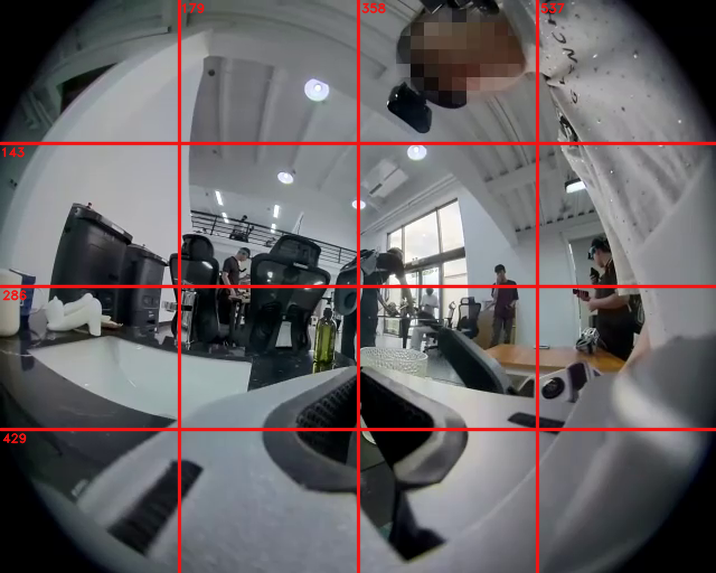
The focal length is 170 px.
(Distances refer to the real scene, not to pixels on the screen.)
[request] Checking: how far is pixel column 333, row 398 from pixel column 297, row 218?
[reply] They're about 598 centimeters apart.
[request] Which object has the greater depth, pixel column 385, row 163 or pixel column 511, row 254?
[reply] Looks like pixel column 385, row 163.
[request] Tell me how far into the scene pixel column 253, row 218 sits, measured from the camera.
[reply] I'd say 484 centimeters.
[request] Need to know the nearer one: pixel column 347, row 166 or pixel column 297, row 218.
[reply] Closer: pixel column 347, row 166
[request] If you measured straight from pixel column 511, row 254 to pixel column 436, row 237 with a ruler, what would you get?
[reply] approx 203 centimeters
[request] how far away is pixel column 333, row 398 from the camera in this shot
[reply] The depth is 8 centimeters.
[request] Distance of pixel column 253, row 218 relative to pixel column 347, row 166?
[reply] Around 344 centimeters, point to point.
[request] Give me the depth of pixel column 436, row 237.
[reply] 439 centimeters.
